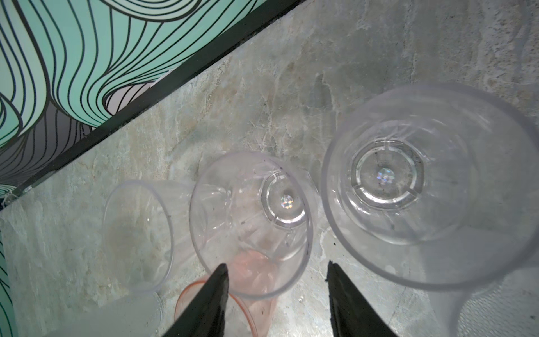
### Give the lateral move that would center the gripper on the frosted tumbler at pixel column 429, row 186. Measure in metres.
Best guess: 0.126 metres right.

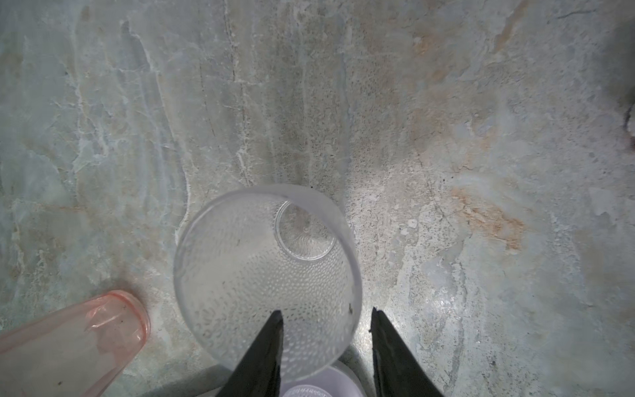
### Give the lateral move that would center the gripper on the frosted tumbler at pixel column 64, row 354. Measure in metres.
Best guess: 0.162 metres left.

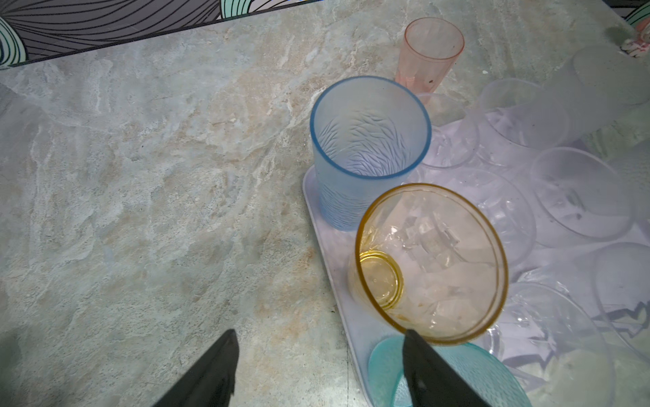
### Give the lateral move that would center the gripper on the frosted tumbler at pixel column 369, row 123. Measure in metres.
Best guess: 0.046 metres right.

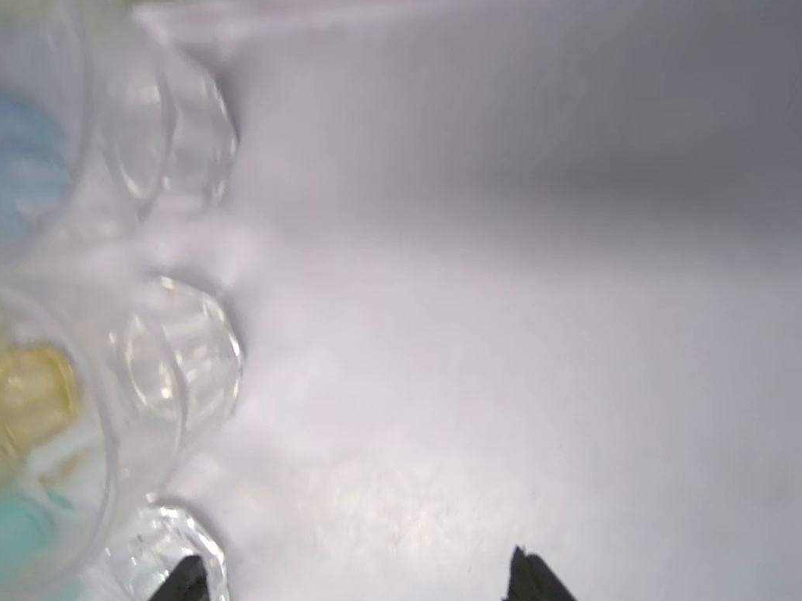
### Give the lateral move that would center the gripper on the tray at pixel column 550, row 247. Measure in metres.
Best guess: 0.071 metres right.

